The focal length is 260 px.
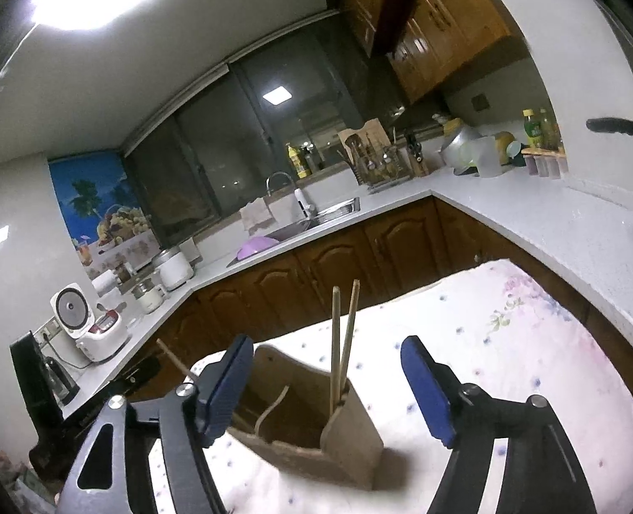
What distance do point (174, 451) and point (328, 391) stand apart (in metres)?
0.19

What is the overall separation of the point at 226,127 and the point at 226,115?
0.10 metres

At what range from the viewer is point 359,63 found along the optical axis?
1454 millimetres

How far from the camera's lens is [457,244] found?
38.05 inches

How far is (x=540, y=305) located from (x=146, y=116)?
8.740ft

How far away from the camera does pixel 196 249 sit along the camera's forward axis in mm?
1928

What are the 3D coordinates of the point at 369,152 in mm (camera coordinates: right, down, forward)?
(298, -606, 1383)

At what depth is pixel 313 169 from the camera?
5.432 feet

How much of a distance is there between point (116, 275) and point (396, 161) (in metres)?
2.03

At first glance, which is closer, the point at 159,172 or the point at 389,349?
the point at 389,349

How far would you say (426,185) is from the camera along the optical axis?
1.14 metres

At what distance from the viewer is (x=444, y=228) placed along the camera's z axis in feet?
3.55

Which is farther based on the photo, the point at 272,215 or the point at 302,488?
the point at 272,215

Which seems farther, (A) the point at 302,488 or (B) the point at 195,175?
(B) the point at 195,175

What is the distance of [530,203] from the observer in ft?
1.61

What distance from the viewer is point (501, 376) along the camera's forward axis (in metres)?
0.24

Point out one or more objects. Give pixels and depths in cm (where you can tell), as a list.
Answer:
- white L-shaped counter [549, 217]
- wooden holder [315, 427]: 23.8 cm
- dotted cloth [508, 351]: 26.2 cm
- glossy white counter [571, 230]

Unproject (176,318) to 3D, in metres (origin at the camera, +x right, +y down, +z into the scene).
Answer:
(-0.770, 0.330, 1.240)
